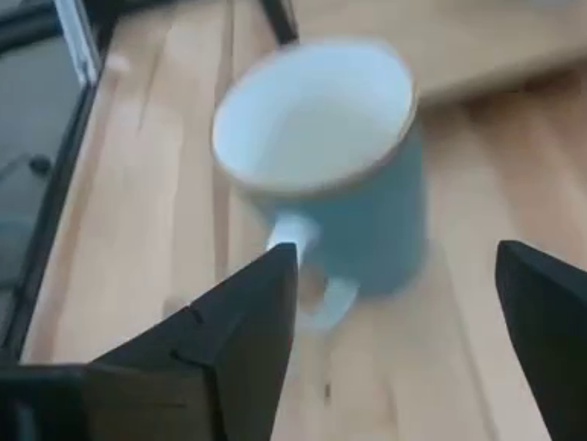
- Planning a pinch grasp: is the teal mug located at [315, 131] narrower than the 160 millimetres finger gap? Write 1 for yes and 0 for no.
- 1
- Estimate the distance from the camera to the teal mug located at [315, 131]. Use millimetres. A rough figure will do. Use a full sentence.
- The teal mug located at [315, 131] sits 204 millimetres from the camera.
- How long does the teal mug located at [315, 131] measure from end to end? Use millimetres. A rough figure will do. Use a full sentence.
- The maximum extent of the teal mug located at [315, 131] is roughly 140 millimetres.
